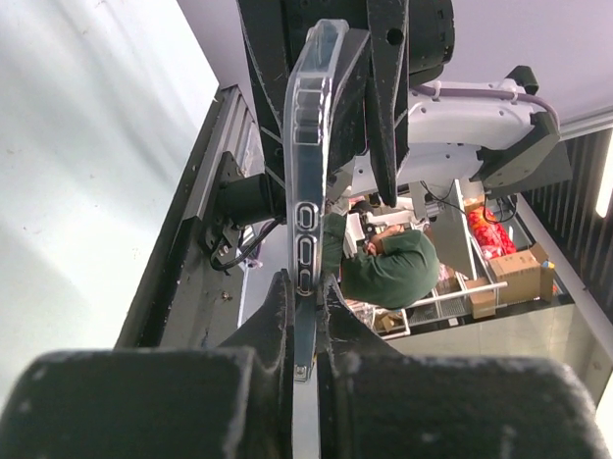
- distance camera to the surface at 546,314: 4175 mm.
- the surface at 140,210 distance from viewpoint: 353 mm.
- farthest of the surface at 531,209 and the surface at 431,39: The surface at 531,209.
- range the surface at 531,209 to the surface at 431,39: 4873 mm.
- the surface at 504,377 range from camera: 33 mm.
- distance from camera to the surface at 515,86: 402 mm.
